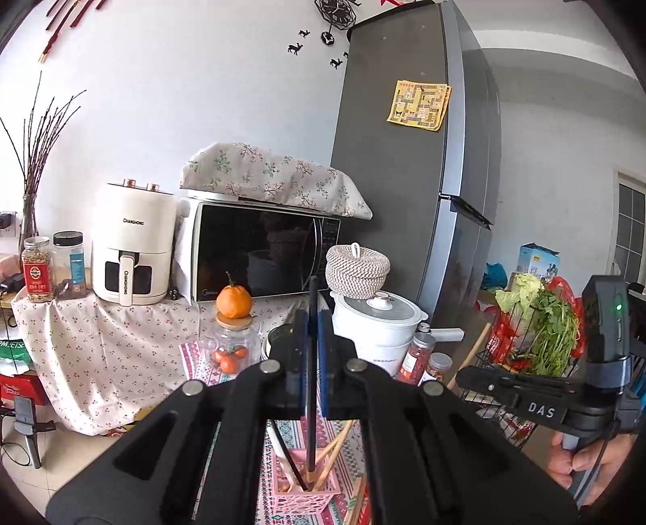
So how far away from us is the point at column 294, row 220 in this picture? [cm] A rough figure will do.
69 cm.
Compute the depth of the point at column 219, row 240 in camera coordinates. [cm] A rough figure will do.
56 cm.
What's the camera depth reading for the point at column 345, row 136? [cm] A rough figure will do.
101 cm.
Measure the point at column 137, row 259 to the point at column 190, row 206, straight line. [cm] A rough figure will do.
19 cm.
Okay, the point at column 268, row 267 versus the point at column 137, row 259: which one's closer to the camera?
The point at column 137, row 259.
